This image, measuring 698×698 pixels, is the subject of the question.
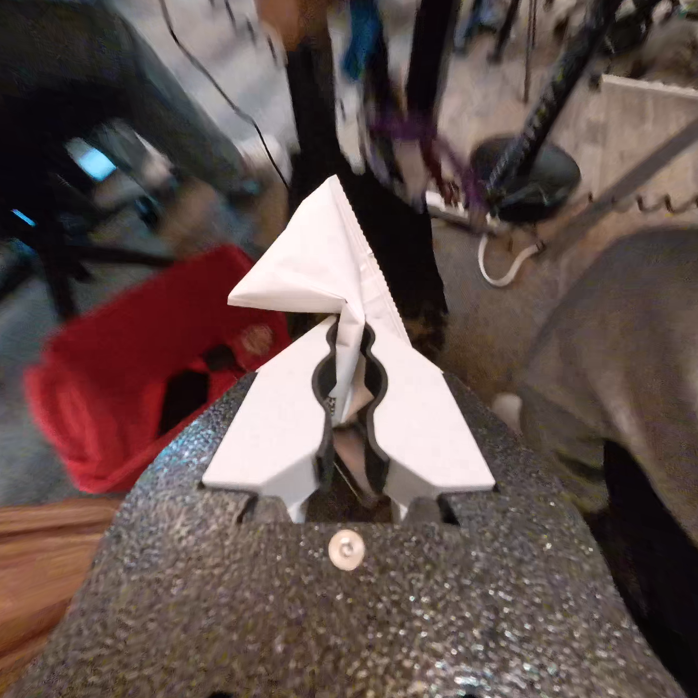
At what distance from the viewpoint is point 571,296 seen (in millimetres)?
313

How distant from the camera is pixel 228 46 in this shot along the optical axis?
65.13 inches

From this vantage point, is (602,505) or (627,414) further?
(602,505)

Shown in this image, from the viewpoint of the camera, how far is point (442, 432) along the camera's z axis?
0.251 ft

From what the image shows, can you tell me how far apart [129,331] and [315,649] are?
77.3cm

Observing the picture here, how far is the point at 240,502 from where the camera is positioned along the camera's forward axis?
6.1 centimetres

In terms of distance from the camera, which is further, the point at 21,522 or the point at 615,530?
the point at 21,522

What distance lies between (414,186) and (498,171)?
950 mm

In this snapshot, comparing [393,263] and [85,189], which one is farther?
[85,189]

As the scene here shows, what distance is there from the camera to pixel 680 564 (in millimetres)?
176

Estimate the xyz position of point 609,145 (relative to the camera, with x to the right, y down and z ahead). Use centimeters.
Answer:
(108.4, -84.7, 121.7)

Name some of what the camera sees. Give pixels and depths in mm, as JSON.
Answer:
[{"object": "white paper bag", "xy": [321, 272], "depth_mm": 118}, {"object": "red bin", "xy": [124, 381], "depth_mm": 698}]

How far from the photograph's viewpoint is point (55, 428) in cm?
45.3

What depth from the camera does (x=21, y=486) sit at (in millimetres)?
723

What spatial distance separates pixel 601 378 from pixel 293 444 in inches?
10.31

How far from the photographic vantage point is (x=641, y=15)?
1.420 metres

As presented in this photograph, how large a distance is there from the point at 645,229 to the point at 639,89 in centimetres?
196.7

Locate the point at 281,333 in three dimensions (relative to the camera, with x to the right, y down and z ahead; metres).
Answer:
(-0.192, -0.043, 0.828)
